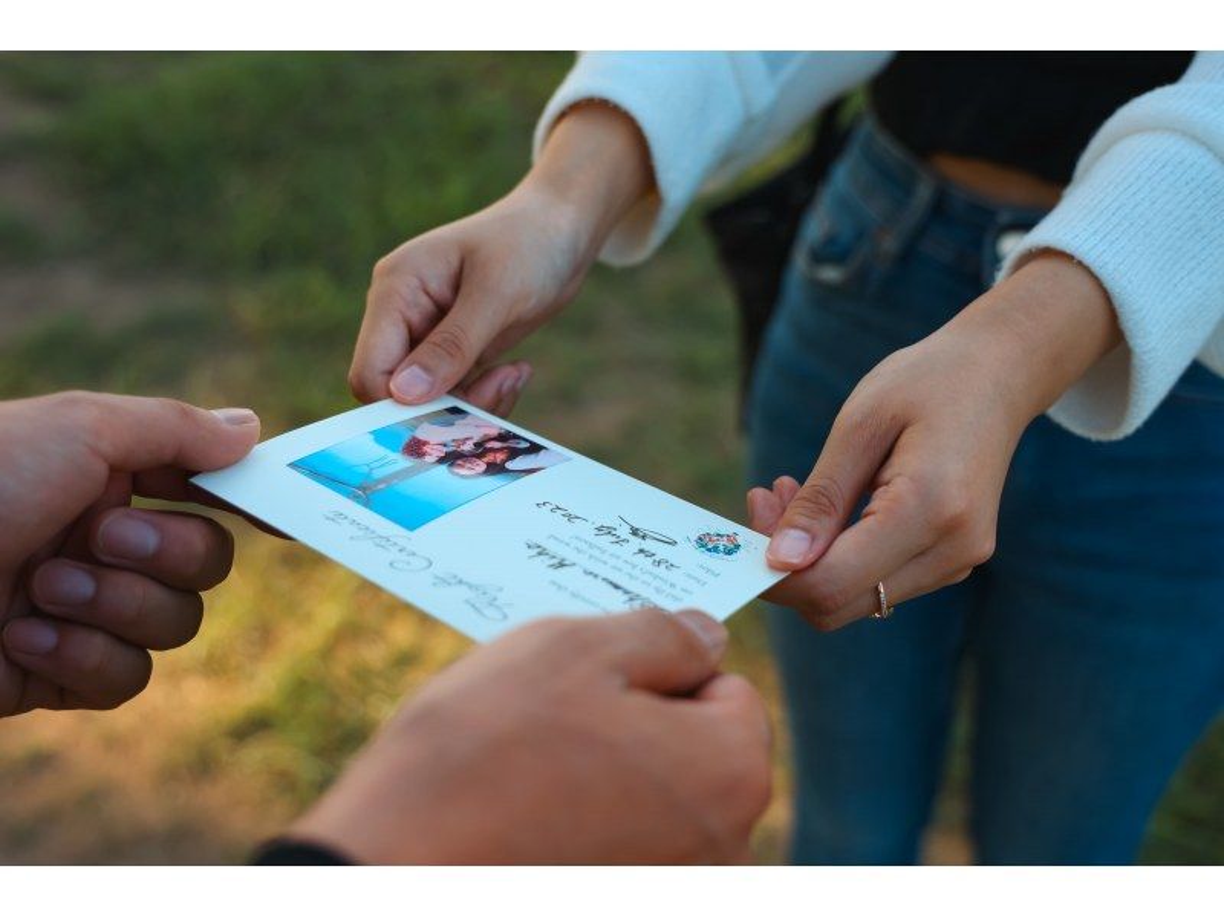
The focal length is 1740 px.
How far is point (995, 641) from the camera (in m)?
0.725
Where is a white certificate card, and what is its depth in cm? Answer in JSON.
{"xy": [488, 517], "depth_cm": 59.2}
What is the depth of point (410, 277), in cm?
66.5
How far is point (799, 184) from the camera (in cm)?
83.1
